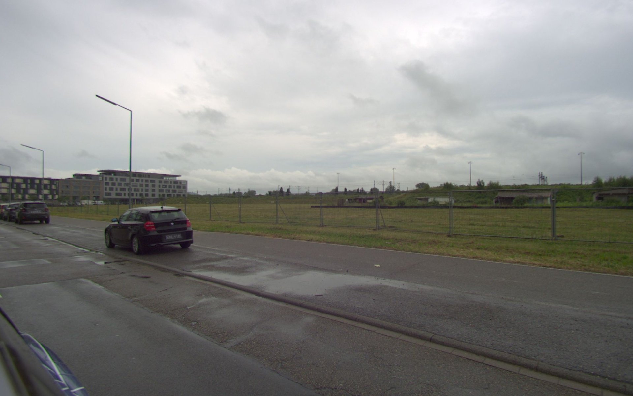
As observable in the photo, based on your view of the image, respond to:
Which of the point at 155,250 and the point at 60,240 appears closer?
the point at 155,250

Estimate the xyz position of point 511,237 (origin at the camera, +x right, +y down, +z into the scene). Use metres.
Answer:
(7.76, 1.54, 12.78)

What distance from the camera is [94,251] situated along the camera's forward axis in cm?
1151

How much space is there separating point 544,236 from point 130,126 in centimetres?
2667

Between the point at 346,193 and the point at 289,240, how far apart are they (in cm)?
563

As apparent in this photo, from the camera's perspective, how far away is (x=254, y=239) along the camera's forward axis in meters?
13.3

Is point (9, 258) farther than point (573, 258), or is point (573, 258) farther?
point (9, 258)

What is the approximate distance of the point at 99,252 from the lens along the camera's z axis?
36.7 feet

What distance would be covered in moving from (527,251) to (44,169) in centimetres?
5524

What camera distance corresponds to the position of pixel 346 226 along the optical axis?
63.5ft

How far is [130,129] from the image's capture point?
24766 mm

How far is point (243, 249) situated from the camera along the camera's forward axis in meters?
10.9

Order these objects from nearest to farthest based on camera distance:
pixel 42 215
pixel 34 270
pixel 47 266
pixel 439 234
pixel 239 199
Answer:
1. pixel 34 270
2. pixel 47 266
3. pixel 439 234
4. pixel 239 199
5. pixel 42 215

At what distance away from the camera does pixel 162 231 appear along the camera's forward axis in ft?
32.7

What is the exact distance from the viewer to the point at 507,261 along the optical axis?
321 inches

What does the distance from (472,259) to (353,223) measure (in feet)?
41.5

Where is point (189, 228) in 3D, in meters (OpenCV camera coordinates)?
(-3.97, 1.00, 10.65)

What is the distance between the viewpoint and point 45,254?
10.8 meters

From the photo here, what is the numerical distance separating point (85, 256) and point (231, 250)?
4.51m

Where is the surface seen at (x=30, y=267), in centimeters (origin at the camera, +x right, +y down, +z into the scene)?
(-705, 172, 824)

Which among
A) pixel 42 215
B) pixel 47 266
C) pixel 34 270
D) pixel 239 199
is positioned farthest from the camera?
pixel 42 215

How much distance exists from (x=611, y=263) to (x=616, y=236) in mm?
7527

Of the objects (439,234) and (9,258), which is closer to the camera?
(9,258)
